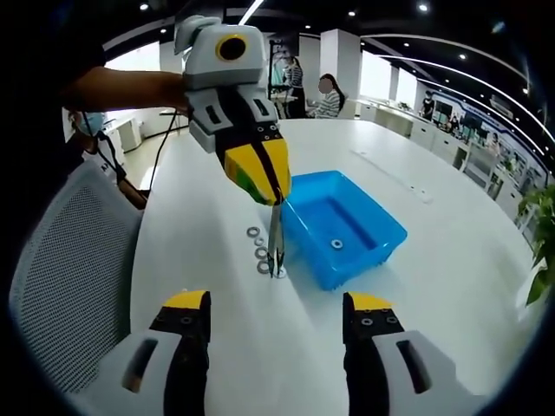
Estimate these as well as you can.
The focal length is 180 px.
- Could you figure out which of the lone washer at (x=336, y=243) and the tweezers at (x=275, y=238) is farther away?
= lone washer
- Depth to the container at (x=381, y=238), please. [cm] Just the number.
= 22.4
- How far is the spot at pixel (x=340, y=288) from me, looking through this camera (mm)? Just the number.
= 192
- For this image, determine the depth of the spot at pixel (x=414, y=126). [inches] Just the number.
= 71.9
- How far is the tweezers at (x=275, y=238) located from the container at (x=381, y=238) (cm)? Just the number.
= 16.2
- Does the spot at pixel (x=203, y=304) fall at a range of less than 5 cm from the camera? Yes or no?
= No
